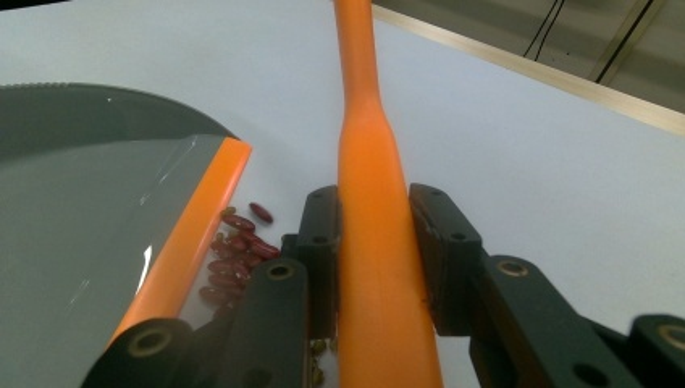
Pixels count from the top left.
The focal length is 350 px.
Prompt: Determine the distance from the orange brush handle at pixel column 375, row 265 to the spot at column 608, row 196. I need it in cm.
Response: Just about 20.7 cm.

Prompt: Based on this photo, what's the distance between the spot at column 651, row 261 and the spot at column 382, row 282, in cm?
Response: Around 18.6 cm.

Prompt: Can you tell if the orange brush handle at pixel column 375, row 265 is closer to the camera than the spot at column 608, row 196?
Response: Yes.

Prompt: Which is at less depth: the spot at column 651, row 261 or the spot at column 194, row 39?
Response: The spot at column 651, row 261, I think.

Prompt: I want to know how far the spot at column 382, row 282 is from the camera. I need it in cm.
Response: Roughly 8.0 cm.

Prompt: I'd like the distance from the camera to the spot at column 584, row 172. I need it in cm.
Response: Looks like 23.2 cm.

